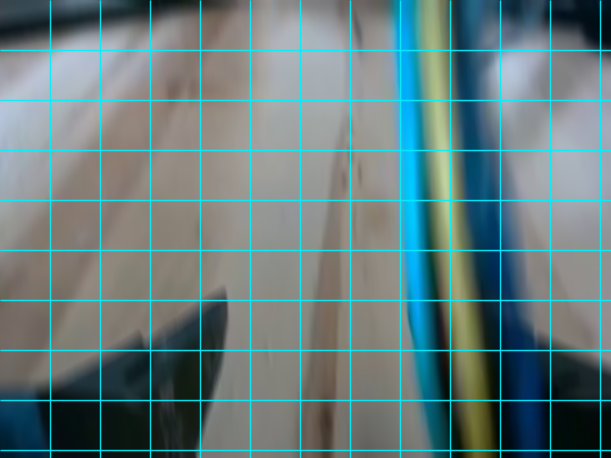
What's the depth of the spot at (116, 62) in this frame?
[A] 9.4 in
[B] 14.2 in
A
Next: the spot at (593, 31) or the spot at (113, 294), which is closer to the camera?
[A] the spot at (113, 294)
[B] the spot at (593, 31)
A
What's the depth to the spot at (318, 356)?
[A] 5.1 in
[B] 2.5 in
A
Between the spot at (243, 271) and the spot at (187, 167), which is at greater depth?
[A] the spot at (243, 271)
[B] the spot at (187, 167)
B
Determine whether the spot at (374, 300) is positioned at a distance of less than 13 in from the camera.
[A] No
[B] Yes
B
